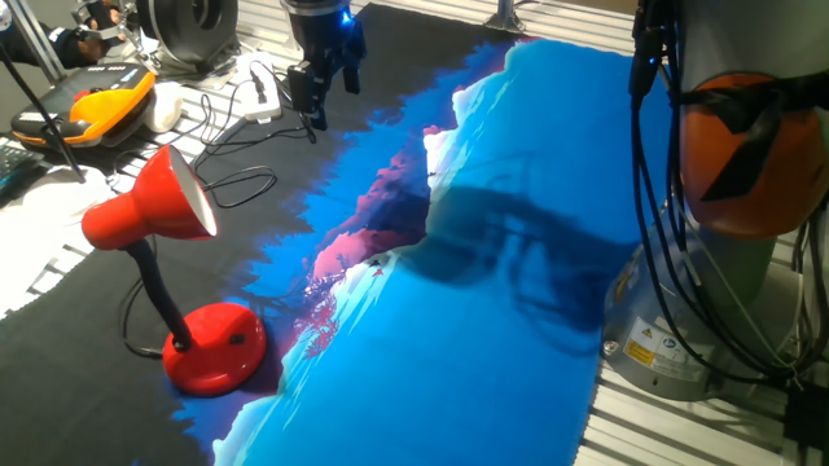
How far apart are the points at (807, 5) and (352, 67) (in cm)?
54.7
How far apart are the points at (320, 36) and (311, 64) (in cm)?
3.9
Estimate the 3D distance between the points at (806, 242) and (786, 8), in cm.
19.5
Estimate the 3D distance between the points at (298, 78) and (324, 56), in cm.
4.8
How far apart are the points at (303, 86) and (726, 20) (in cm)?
46.3
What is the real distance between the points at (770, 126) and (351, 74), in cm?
54.0
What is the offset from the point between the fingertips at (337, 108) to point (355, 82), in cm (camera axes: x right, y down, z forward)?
2.5, -3.8, 0.8
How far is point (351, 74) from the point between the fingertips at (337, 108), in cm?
5.2
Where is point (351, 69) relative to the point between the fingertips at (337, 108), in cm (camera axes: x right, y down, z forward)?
2.0, -5.3, -0.4
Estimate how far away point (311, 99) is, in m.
0.746
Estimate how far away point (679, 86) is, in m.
0.513
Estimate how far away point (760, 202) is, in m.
0.485
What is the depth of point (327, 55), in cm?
75.0
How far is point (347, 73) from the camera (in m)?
0.838
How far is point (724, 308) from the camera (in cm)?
65.2
